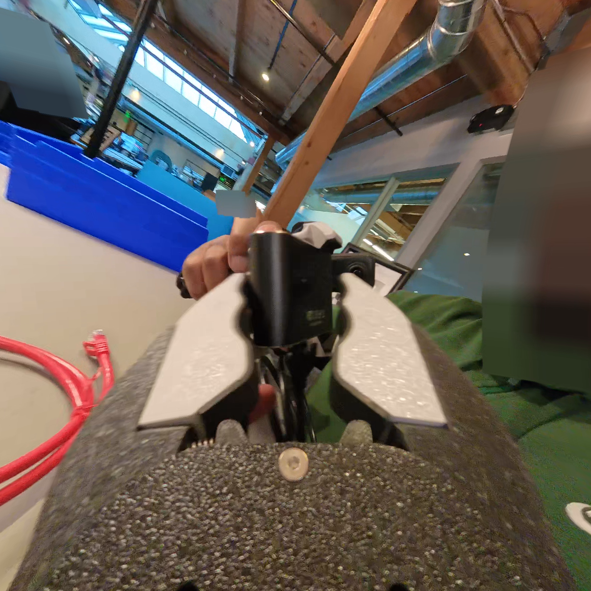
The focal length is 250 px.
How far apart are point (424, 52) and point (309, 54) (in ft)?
8.398

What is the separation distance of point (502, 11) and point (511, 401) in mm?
2831

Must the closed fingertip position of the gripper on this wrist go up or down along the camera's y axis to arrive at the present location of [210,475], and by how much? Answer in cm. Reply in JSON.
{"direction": "down", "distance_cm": 4.5}

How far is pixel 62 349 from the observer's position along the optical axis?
194 millimetres

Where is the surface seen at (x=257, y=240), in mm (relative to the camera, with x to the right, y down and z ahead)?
(-18, -26, 115)

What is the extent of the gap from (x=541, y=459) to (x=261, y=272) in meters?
0.271

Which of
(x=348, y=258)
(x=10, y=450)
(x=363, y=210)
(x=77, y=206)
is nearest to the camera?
(x=10, y=450)

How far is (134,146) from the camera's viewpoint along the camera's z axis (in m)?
4.950

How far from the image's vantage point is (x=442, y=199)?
2258mm

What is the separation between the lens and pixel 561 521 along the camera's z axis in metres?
0.169

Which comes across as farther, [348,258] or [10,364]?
[348,258]

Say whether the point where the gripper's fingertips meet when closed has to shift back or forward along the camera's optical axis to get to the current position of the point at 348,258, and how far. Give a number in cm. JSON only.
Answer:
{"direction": "forward", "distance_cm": 13.6}

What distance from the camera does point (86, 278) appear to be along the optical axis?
0.972ft

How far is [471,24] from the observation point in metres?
1.483

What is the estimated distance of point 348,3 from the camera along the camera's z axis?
1623 millimetres

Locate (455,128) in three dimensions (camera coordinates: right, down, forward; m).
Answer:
(1.611, -1.685, 2.502)

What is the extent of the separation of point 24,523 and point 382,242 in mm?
4572

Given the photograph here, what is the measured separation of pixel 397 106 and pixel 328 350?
14.487 ft

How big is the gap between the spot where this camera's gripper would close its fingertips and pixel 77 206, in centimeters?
44.6

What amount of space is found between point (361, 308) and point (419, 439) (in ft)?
0.165

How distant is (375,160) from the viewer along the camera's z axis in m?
3.664

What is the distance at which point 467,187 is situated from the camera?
2.102 metres

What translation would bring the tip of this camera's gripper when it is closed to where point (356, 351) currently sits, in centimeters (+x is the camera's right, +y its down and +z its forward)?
(2.0, 2.8, -6.3)

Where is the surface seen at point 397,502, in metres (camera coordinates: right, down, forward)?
(0.018, 0.037, 0.045)

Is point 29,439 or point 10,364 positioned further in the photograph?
point 10,364

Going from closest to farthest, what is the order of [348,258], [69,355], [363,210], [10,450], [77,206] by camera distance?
1. [10,450]
2. [69,355]
3. [348,258]
4. [77,206]
5. [363,210]

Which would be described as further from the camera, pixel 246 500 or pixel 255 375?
pixel 255 375
